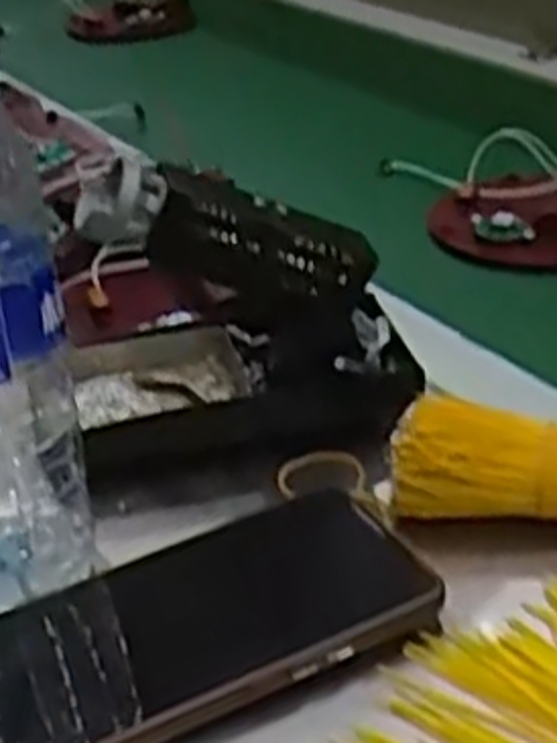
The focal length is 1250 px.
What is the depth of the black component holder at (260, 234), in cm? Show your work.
Edge pixels: (157, 214), (369, 281)
Real size ≈ 8.8 cm
Size in pixels = √((369 - 157)² + (281 - 214)²) = 222 px
Depth = focal length · real size / size in pixels = 1250 · 8.8 / 222 = 49.5 cm
